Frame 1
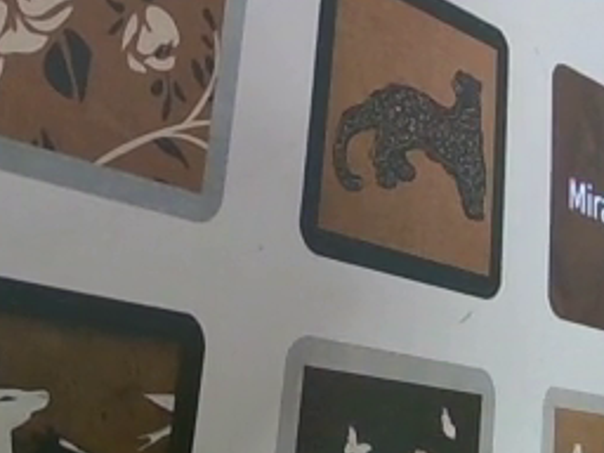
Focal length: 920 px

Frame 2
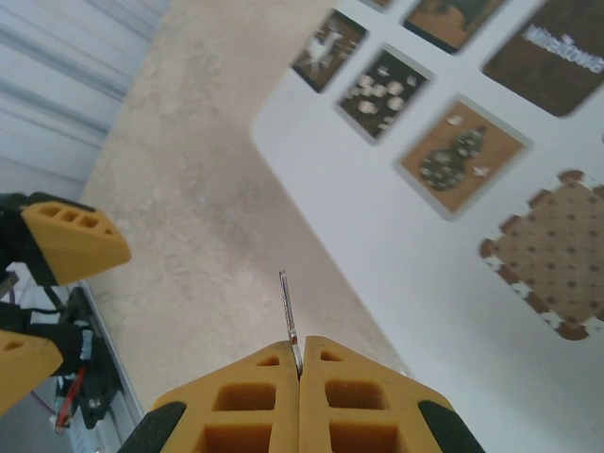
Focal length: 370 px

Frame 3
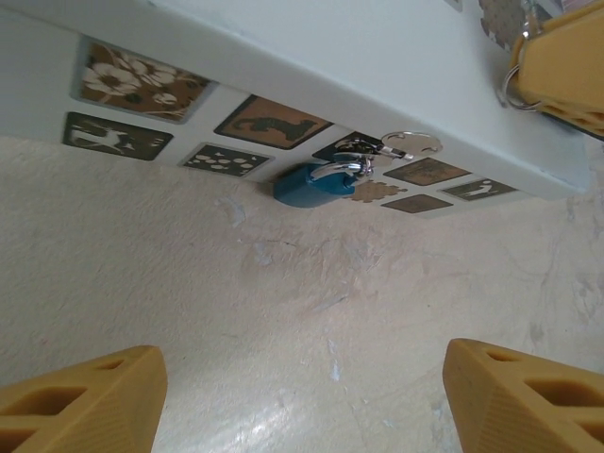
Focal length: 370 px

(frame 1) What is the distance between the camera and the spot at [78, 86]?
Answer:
8.7 centimeters.
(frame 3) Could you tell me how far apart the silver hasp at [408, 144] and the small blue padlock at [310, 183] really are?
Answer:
4.1 centimeters.
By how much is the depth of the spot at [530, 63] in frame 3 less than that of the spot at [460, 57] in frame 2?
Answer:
3.4 centimeters.
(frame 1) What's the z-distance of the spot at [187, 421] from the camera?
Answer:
9.6 centimeters.
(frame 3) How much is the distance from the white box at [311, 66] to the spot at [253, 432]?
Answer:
13.2 centimeters.
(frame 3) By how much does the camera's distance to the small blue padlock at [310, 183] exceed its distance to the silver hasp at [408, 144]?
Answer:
2.7 centimeters.
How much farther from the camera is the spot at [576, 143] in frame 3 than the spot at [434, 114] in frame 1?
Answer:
3.9 centimeters.
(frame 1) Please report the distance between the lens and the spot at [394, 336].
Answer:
12.0 centimeters.
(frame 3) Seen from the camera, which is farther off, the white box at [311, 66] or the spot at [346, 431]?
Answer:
The spot at [346, 431].
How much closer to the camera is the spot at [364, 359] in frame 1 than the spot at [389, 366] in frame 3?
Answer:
7.4 centimeters.
